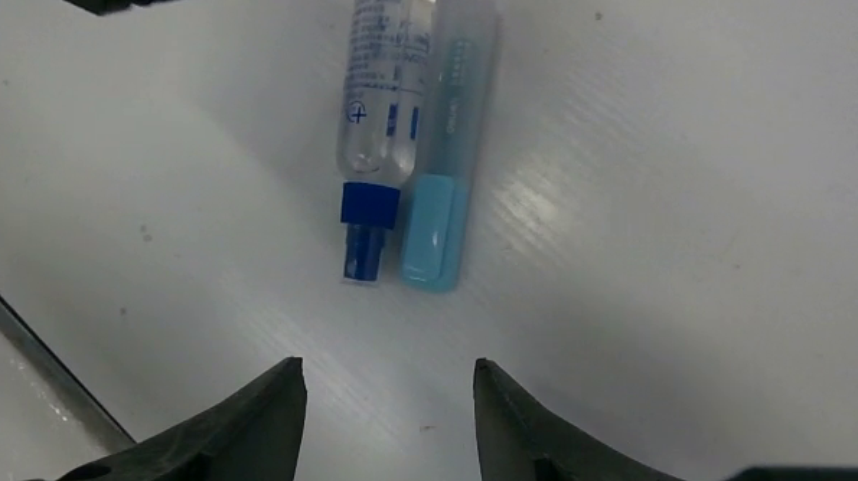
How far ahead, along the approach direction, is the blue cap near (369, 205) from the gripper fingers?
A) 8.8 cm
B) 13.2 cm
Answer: A
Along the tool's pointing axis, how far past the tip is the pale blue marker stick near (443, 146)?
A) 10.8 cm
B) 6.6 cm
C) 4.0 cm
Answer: A
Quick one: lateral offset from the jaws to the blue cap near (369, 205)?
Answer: left: 1.0 cm
